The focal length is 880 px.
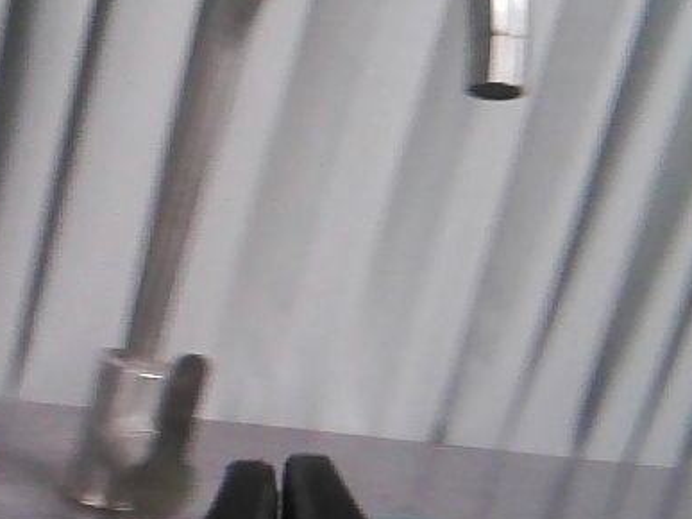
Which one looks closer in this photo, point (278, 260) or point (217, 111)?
point (217, 111)

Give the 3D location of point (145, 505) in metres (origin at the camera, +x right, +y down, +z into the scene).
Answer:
(-0.120, 0.147, 0.516)

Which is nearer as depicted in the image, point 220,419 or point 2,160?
point 2,160

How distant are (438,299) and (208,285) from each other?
262 mm

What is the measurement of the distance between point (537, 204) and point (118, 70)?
449 mm

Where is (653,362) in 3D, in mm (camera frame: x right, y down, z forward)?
(362, 123, 1083)

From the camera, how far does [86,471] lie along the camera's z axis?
1.638 feet

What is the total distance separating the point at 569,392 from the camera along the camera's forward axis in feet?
3.33

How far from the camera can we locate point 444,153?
0.82 metres

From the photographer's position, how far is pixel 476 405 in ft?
3.11

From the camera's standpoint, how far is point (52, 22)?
58.3 cm

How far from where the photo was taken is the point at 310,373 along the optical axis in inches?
32.03

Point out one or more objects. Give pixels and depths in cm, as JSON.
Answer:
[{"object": "faucet", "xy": [199, 117], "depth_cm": 48.7}]

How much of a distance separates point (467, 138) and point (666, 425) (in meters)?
0.54

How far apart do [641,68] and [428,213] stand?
265 mm

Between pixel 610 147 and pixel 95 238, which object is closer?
pixel 95 238

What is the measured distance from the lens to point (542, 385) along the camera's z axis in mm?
983

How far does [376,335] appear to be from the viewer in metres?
0.85
